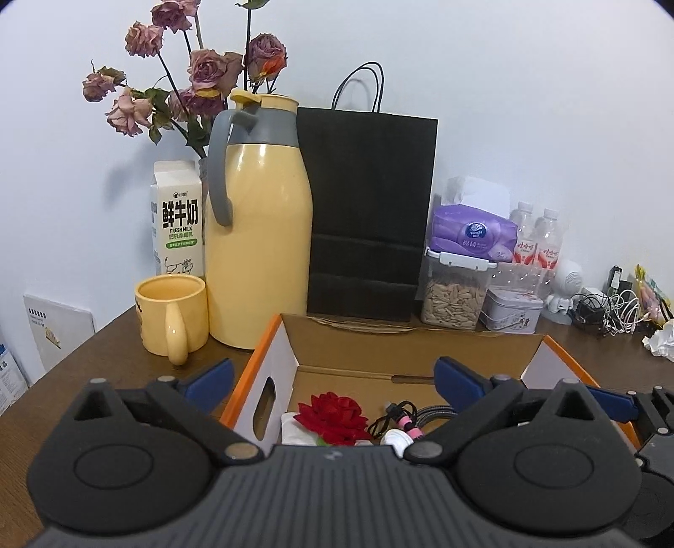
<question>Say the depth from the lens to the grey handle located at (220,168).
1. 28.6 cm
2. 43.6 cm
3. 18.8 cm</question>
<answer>1</answer>
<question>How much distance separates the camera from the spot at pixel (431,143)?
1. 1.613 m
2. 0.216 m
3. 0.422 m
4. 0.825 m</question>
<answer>3</answer>
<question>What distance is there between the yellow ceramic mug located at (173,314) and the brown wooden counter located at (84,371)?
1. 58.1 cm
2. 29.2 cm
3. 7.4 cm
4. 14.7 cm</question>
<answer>4</answer>
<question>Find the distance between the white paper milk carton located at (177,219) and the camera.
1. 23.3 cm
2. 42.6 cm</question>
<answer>2</answer>
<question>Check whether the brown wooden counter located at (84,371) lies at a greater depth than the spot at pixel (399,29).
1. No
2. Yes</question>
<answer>1</answer>
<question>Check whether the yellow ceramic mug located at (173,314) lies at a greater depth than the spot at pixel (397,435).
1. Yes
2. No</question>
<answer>1</answer>
